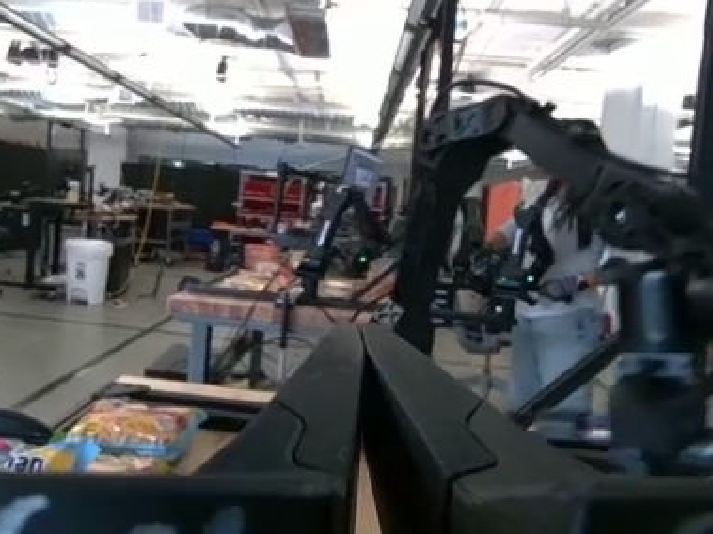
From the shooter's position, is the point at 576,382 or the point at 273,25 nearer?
the point at 576,382

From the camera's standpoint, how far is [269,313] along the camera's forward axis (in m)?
1.82

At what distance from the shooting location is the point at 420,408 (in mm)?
74

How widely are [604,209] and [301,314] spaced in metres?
1.38

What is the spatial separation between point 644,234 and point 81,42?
5.68 m

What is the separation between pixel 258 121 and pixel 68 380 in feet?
9.68

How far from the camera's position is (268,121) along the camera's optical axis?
546.6 centimetres

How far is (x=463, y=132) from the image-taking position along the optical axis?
0.66 metres

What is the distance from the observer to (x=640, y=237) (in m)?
0.47

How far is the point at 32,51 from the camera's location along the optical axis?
503.5cm

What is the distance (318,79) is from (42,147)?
257.3 centimetres

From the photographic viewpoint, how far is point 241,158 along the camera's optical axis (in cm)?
555.6

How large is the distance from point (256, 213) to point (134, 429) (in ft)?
16.16

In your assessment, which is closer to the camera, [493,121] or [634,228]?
[634,228]

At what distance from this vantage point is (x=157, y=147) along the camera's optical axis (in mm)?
5460

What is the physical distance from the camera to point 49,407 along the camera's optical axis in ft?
9.89

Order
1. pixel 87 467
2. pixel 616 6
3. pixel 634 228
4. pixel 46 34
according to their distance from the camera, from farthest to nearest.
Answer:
pixel 46 34, pixel 616 6, pixel 634 228, pixel 87 467

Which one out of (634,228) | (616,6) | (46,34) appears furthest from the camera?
(46,34)

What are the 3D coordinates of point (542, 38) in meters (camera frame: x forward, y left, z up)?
(4.867, -1.463, 1.809)

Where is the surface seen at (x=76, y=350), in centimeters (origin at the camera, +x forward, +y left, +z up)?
(400.0, 189.8, -56.7)

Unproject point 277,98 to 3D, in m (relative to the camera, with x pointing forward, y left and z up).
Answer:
(5.429, 0.720, 1.523)

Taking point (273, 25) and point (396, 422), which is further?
point (273, 25)

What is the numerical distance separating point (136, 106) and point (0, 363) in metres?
2.70
